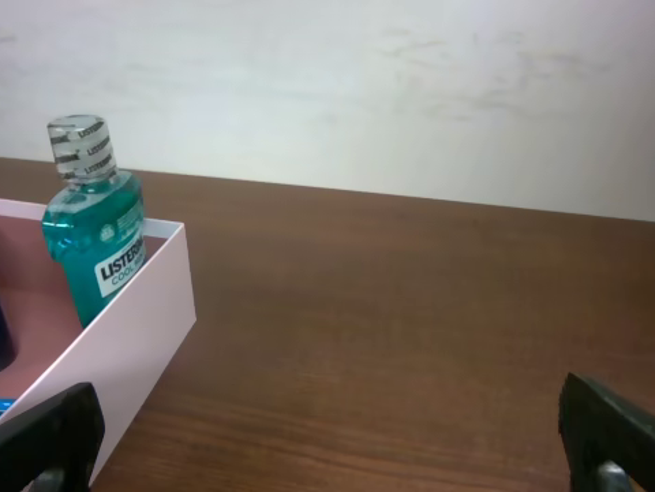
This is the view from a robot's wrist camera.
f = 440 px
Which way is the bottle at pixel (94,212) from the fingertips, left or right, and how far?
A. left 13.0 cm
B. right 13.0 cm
A
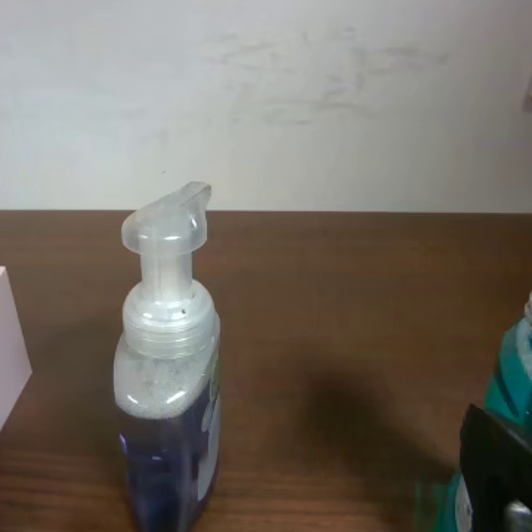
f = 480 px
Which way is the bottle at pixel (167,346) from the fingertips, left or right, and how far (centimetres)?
left 1.2 cm
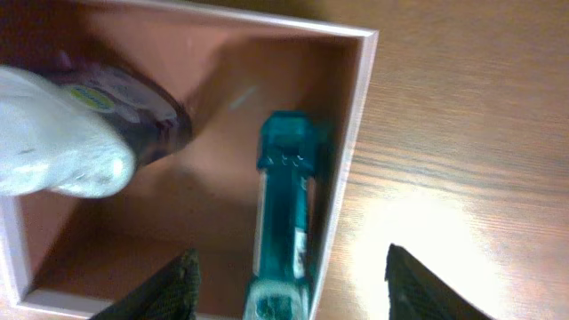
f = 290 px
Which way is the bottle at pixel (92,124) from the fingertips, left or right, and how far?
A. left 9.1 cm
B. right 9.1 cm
A
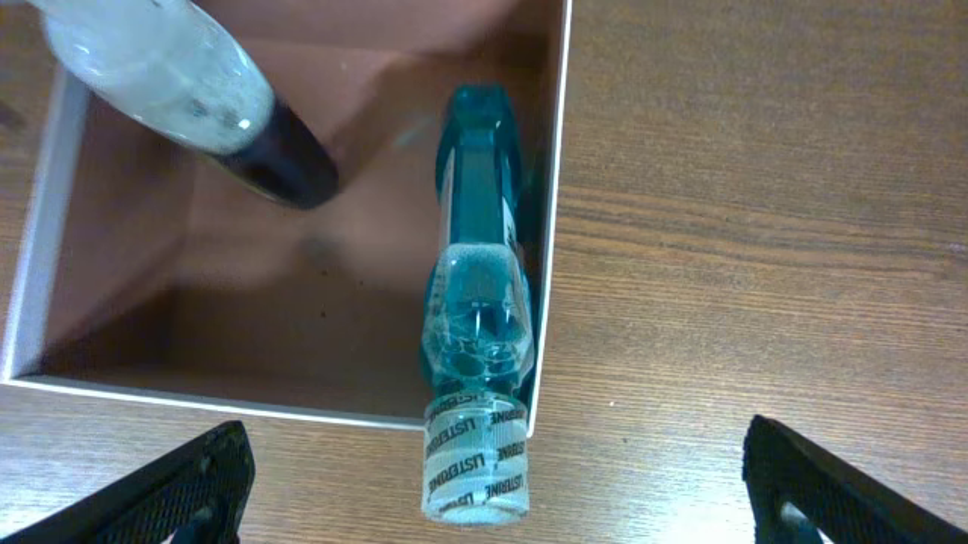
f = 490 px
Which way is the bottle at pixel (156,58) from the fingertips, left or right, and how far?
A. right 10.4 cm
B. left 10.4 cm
B
